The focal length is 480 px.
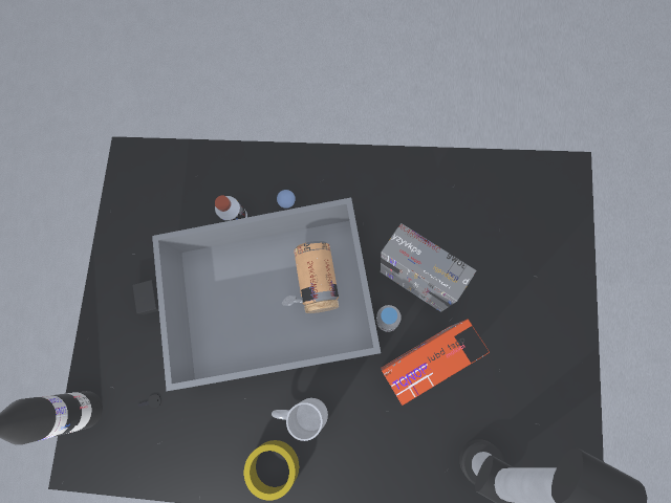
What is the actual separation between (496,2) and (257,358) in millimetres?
1874

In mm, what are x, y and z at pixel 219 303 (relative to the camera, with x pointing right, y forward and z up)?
(-248, 1032, -111)

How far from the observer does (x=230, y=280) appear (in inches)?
40.98

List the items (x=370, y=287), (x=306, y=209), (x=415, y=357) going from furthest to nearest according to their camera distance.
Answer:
1. (x=370, y=287)
2. (x=306, y=209)
3. (x=415, y=357)

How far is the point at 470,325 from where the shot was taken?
0.781 m

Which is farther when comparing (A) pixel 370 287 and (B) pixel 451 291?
(A) pixel 370 287

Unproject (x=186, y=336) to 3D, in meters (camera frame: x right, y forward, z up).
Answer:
(-0.309, 0.998, -0.177)

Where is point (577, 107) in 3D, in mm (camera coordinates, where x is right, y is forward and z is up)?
(969, 1933, 578)

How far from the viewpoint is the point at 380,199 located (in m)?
1.054

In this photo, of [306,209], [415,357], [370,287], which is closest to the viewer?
[415,357]

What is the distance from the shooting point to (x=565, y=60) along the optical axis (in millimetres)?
1980

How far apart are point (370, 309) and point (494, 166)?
438 millimetres

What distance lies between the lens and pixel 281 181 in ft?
3.551

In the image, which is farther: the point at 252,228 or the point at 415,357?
the point at 252,228

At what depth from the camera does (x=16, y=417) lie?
2.602 ft

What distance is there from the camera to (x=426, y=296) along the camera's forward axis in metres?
0.931

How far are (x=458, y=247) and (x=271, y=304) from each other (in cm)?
41.5

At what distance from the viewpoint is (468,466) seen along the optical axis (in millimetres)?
894

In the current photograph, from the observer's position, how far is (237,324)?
1.019m

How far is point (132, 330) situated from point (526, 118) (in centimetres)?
166.4

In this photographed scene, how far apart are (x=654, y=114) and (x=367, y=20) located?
4.031ft

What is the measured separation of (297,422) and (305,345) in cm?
15.2

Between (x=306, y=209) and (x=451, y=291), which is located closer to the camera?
(x=451, y=291)
